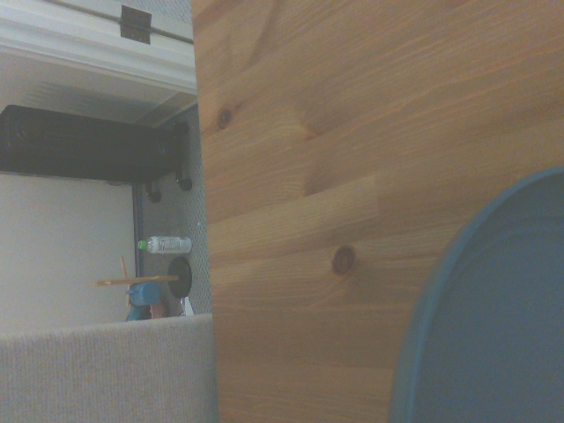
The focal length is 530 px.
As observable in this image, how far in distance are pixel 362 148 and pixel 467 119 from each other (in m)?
0.075

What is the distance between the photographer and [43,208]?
4.468 feet

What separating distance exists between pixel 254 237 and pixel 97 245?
3.538 feet

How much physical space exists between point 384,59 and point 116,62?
886 mm

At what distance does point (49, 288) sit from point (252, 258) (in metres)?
1.055

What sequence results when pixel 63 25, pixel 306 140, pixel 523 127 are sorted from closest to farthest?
pixel 523 127
pixel 306 140
pixel 63 25

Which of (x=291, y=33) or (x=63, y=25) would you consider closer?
(x=291, y=33)

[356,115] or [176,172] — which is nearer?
[356,115]

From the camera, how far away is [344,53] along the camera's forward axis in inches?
14.89

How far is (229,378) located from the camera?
18.05 inches

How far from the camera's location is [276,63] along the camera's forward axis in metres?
0.432

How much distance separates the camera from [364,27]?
367mm

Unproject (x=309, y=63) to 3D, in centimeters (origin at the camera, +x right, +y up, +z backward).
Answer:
(2.1, 11.1, -40.4)

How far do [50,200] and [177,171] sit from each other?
344mm

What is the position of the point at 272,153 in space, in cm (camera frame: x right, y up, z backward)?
(-0.7, 4.6, -42.8)

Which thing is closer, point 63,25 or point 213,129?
point 213,129

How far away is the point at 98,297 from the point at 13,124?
1.577ft

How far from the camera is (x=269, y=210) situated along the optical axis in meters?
0.426

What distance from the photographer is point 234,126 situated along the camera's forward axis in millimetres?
468

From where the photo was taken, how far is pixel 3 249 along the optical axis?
1289mm

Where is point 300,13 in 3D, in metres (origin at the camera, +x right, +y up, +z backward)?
(0.015, 0.153, -0.416)

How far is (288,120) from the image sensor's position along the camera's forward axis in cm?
41.6

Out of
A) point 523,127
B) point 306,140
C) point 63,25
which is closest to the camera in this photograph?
point 523,127
